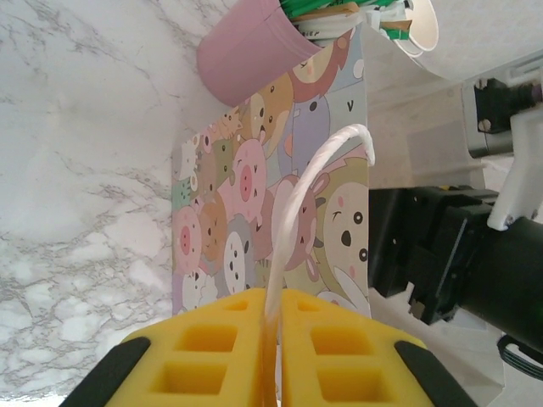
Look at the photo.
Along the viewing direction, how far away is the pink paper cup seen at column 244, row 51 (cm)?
34.4 centimeters

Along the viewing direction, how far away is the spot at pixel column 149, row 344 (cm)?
6.2 centimeters

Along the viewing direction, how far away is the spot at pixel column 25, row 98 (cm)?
29.7 centimeters

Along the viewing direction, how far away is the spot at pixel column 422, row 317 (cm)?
16.0 centimeters

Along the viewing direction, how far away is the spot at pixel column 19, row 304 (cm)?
27.7 centimeters

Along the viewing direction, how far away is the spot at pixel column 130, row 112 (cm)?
35.3 centimeters

